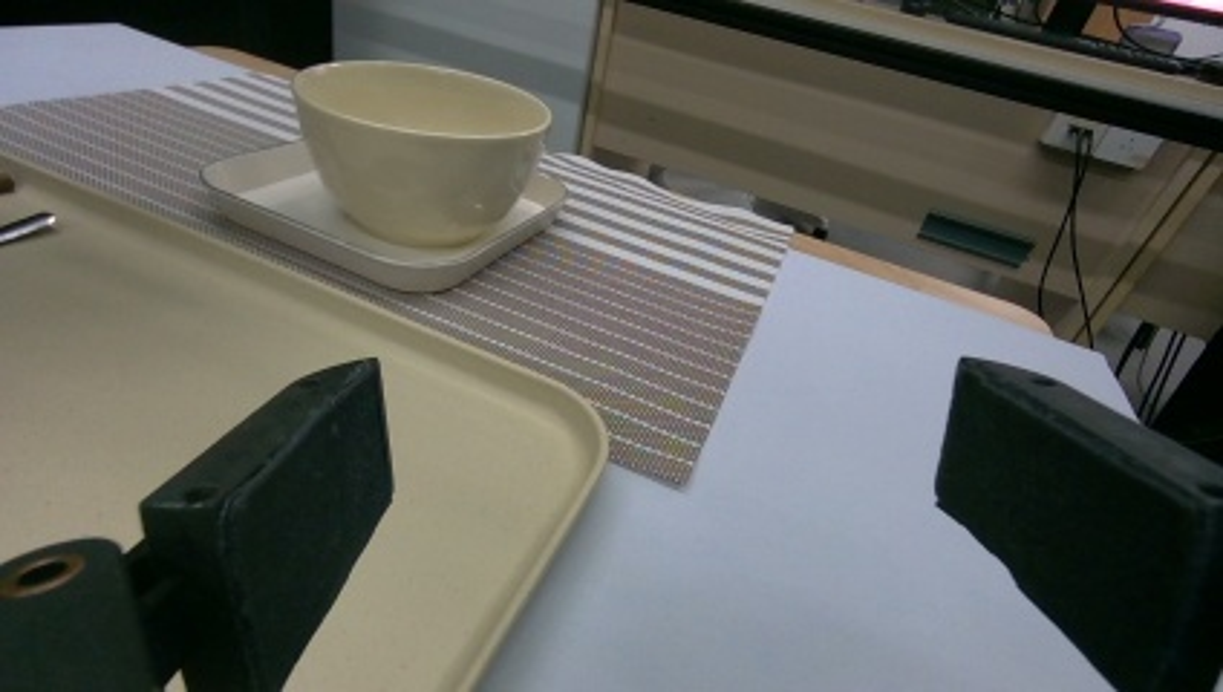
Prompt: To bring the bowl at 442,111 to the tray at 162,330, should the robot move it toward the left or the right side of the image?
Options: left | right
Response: left

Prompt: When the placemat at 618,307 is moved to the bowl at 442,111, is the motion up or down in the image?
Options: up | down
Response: up

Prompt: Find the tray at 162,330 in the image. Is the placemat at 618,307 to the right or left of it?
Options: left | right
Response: right

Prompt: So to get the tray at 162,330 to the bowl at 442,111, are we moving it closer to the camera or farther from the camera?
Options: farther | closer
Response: farther

